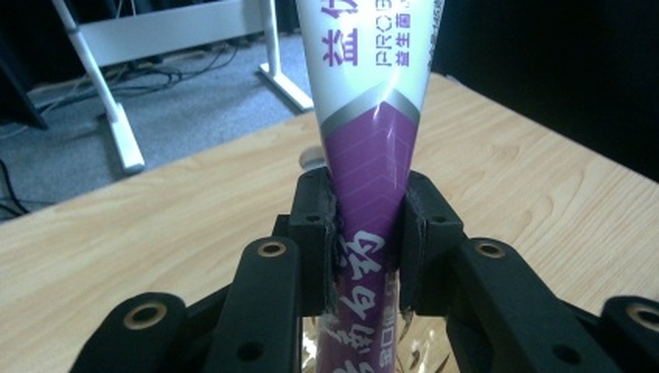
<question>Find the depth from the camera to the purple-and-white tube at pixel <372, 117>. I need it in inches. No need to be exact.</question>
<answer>3 inches.</answer>
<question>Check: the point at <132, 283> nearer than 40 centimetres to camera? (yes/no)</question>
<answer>Yes.</answer>
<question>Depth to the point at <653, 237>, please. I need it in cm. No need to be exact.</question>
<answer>28 centimetres.</answer>
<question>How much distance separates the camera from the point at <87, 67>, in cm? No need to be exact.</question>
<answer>120 centimetres.</answer>
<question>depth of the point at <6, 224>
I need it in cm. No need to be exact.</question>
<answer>28 centimetres.</answer>
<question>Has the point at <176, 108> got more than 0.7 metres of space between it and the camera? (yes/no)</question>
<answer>Yes.</answer>
